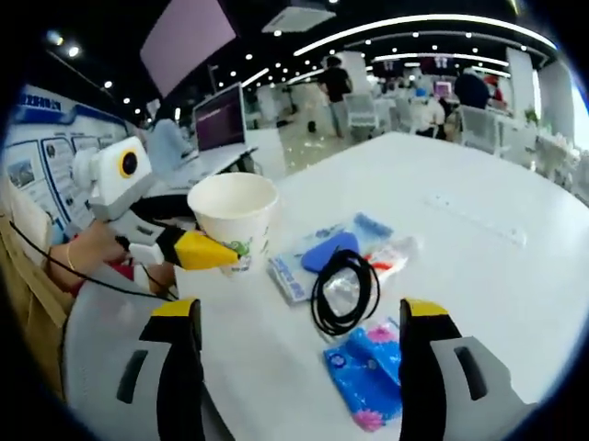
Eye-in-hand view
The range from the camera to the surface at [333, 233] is 37.5 cm.
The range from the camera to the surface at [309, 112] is 462.0 cm.
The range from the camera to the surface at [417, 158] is 59.7 cm.
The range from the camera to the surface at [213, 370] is 19.5 cm.
